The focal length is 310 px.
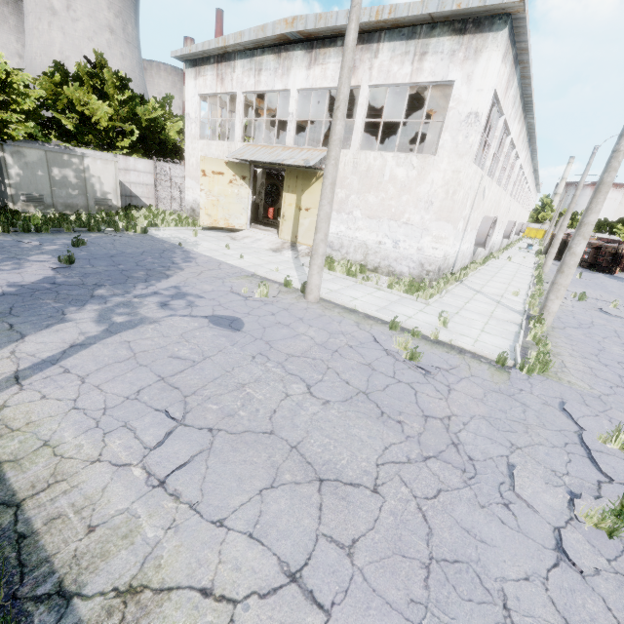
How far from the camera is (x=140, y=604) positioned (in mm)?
2557

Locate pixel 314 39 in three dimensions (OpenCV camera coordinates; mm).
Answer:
(117, -13108, 15008)

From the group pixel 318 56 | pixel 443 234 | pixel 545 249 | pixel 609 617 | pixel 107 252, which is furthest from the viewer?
pixel 545 249

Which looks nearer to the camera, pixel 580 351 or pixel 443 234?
pixel 580 351

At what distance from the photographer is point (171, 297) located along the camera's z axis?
8.74m

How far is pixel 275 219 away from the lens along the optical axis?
28.5 metres

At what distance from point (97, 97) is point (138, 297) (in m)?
20.3

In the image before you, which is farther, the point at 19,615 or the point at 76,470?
the point at 76,470

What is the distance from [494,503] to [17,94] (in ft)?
73.3

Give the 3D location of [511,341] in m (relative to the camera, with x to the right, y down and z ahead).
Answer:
(5.99, 0.89, 9.38)

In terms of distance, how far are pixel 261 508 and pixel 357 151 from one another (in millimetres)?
15183

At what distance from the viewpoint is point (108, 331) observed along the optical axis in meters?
6.57

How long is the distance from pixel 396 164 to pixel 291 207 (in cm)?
626

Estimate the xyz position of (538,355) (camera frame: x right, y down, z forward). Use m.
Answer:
(5.58, 1.07, 7.68)

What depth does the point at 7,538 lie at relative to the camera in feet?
9.36

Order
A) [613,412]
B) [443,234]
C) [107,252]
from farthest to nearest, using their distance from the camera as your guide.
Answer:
1. [443,234]
2. [107,252]
3. [613,412]

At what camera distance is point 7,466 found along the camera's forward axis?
3490mm

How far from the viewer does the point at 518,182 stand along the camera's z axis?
2958 cm

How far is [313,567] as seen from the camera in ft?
9.81

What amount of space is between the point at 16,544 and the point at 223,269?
33.2 feet

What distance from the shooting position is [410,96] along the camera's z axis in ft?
63.6

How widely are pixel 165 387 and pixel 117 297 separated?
440cm

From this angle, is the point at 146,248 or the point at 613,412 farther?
the point at 146,248
